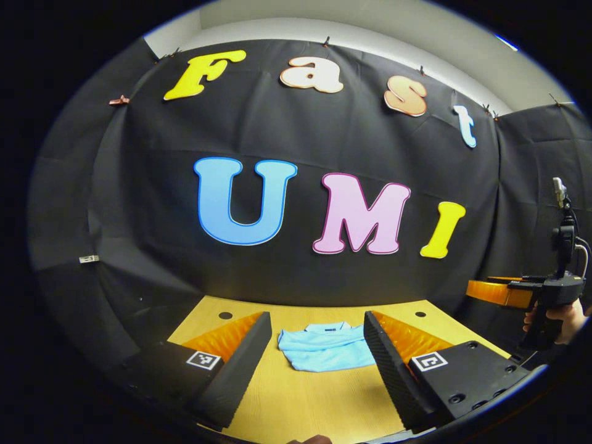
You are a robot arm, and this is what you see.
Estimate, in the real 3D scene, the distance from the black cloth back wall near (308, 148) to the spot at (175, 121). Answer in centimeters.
About 53.2 cm
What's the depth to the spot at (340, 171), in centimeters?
About 64.2 cm
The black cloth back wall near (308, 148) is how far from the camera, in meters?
About 0.616 m
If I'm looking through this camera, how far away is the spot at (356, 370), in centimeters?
About 37.7 cm
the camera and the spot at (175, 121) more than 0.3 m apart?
Yes
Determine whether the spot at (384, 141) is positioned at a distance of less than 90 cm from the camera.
Yes
